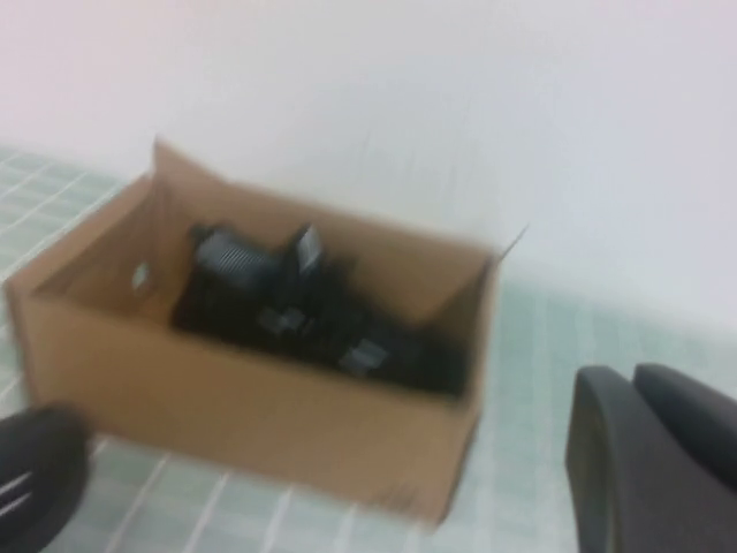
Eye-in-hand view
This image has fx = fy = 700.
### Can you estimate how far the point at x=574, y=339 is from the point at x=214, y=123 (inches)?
18.4 in

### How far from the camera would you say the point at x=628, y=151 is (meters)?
0.710 m

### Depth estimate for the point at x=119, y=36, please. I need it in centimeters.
78.6 cm

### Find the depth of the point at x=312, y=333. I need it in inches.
22.4 in

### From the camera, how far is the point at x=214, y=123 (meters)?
0.812 m

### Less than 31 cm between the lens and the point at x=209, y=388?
No

